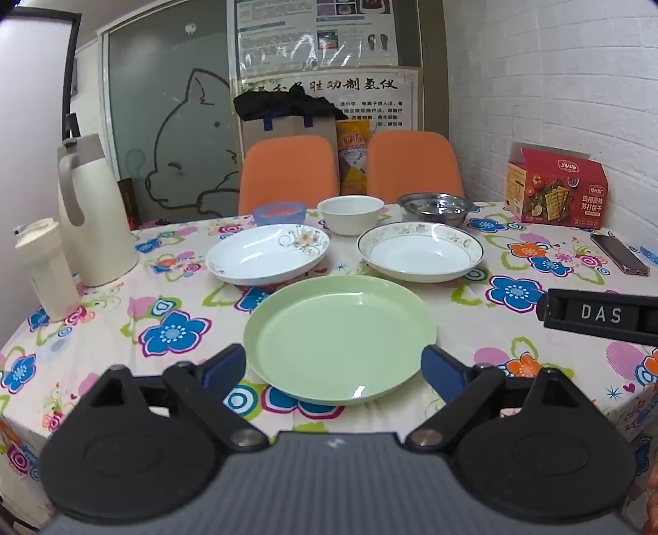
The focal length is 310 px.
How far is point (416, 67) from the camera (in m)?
1.244
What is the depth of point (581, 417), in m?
0.053
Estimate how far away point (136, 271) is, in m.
0.451
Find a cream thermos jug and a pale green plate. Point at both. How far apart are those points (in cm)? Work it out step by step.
Cream thermos jug: at (91, 210), depth ≈ 36.3 cm
Pale green plate: at (338, 335), depth ≈ 29.7 cm
Difference in the image plane ≈ 42.7 cm
Depth difference = 36.3 − 29.7 = 6.6 cm
Total distance = √(difference in the image plane² + depth difference²) = √(42.7² + 6.6²) = 43.2 cm
